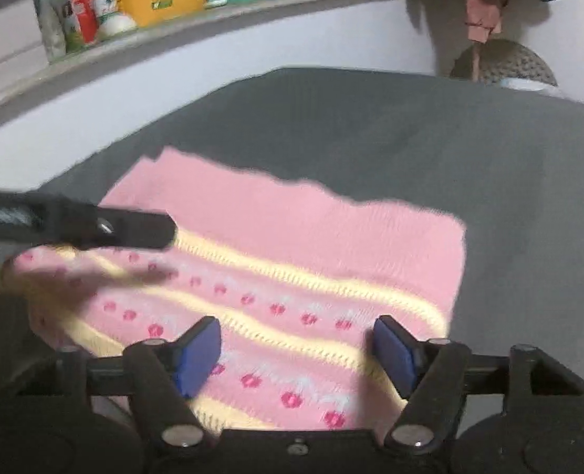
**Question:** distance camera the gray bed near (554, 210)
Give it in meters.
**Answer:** 0.266 metres

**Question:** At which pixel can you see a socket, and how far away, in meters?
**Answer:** not found

